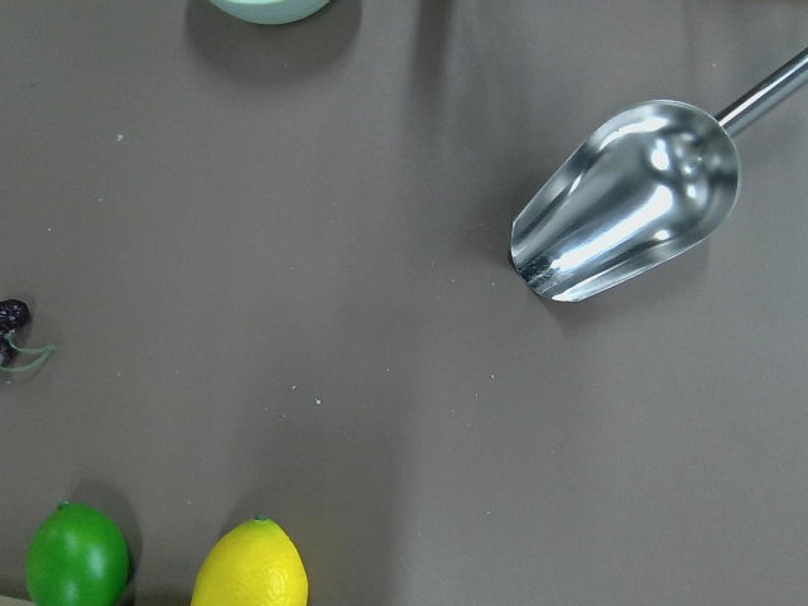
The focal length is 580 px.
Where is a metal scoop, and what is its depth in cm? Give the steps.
Pixel: (647, 188)
Opposite edges: (635, 106), (701, 239)
Apparent span = sqrt((701 - 635)^2 + (239 - 106)^2) = 148 px
Actual span ≈ 9.4 cm
Distance = focal length * actual span / apparent span = 580 * 9.4 / 148 = 36.8 cm
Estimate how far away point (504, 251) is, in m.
0.402
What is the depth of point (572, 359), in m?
0.388
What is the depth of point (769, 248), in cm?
39.1
